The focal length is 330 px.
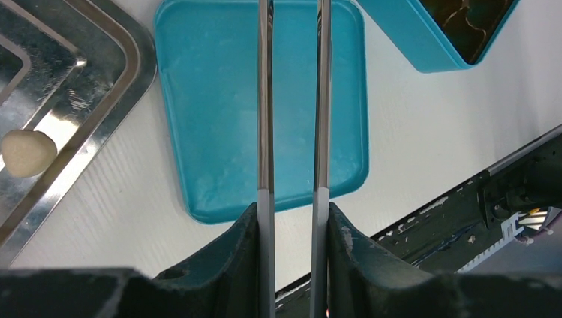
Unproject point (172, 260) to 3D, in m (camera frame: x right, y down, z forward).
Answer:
(-0.095, 0.089, 0.287)

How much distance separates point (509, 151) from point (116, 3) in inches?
19.03

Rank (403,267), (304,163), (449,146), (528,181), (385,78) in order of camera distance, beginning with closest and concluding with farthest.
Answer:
(403,267) → (304,163) → (385,78) → (449,146) → (528,181)

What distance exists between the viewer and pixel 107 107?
0.806ft

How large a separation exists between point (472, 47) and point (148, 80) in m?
0.298

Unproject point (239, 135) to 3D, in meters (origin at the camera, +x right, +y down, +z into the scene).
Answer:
(-0.036, -0.021, 0.288)

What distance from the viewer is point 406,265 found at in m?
0.077

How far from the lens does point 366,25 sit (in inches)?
12.54

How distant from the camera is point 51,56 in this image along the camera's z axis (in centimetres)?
23.2

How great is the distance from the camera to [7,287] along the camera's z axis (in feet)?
0.113

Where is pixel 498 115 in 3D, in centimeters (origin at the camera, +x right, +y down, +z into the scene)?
(28.6, -5.7, 40.9)

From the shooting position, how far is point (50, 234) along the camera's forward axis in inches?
9.87

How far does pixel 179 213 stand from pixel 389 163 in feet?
0.735

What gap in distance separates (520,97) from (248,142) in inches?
14.94

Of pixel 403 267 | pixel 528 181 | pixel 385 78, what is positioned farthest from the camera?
pixel 528 181

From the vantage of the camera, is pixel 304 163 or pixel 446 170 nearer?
pixel 304 163

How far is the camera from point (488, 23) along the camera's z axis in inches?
12.33

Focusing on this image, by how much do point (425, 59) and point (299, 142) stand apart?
15.6 centimetres

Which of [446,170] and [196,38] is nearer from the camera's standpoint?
[196,38]

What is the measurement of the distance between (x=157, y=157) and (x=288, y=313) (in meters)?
0.208

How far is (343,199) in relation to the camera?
1.121 feet

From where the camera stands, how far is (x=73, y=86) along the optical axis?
240mm

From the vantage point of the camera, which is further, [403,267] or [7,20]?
[7,20]
